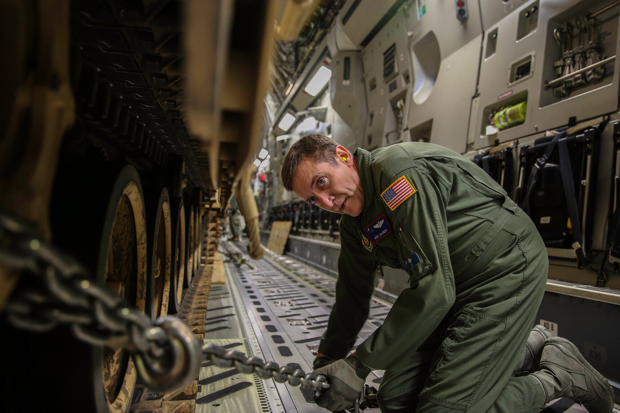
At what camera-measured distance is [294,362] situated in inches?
88.7

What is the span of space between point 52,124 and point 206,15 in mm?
258

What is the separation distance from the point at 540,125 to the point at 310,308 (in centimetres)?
266

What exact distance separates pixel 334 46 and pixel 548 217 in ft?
15.7

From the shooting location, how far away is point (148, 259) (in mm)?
1738

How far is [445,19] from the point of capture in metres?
4.12

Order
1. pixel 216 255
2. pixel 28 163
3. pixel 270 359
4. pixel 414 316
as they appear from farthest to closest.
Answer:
pixel 216 255
pixel 270 359
pixel 414 316
pixel 28 163

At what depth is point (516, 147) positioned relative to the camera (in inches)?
119

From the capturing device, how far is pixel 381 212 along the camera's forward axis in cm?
153

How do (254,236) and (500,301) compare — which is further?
(254,236)

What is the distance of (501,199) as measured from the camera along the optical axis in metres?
1.63

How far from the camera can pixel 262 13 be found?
0.51m

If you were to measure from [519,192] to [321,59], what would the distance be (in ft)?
16.4

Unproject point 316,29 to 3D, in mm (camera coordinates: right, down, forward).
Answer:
(151, -3814, 7641)

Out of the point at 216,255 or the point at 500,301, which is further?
the point at 216,255

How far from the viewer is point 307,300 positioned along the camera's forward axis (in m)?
4.06

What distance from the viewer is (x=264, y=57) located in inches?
20.6

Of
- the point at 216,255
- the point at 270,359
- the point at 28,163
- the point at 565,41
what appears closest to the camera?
the point at 28,163

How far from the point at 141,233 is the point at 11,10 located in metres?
1.18

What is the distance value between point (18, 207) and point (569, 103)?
3312 millimetres

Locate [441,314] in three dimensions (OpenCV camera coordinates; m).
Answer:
(0.48, 0.39, 1.28)

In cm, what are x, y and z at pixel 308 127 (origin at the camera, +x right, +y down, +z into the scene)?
(-3, -223, 1003)

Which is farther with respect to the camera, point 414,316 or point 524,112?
point 524,112
